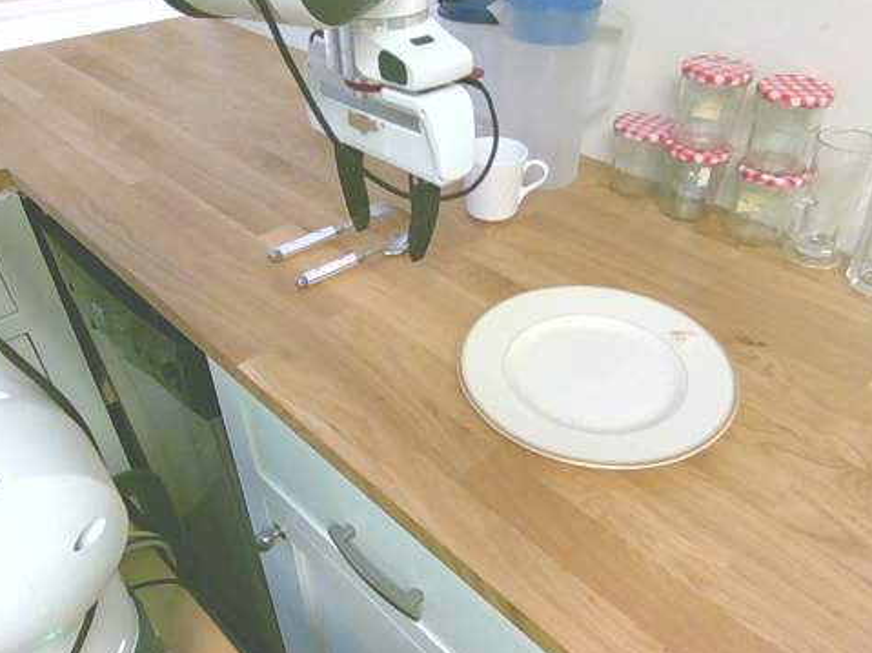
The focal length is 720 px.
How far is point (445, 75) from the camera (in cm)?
55.4
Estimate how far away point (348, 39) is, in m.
0.56
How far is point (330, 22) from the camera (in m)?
0.48
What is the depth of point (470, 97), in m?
0.58
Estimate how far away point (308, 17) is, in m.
0.48
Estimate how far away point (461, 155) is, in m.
0.59
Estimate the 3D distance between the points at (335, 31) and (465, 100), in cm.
11.5
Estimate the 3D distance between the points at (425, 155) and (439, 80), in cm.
6.3
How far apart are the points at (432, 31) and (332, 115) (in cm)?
13.8
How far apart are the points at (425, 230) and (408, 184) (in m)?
0.05
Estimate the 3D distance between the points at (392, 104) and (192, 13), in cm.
16.4
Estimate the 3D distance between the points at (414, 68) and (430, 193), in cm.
12.5
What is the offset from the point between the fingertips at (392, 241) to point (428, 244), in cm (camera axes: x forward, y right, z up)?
-3.4, 3.8, -0.8
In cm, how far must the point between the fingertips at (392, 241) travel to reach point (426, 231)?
6.0
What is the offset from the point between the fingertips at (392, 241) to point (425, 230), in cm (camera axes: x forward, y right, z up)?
-5.1, 3.5, 0.3
